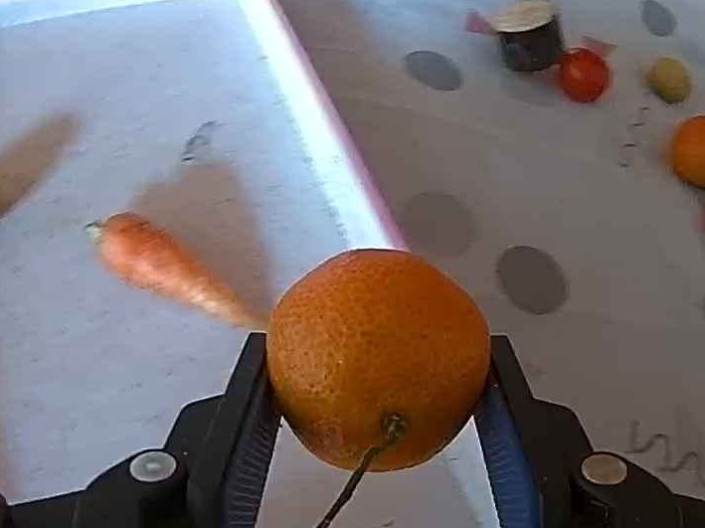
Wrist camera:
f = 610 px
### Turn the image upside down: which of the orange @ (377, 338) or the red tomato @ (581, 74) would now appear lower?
the red tomato

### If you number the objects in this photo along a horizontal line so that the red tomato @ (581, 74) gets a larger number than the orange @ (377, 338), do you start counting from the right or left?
left

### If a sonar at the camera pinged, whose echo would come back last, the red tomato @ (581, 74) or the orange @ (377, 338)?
the red tomato

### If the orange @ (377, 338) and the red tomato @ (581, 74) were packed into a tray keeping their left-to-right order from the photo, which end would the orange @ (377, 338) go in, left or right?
left

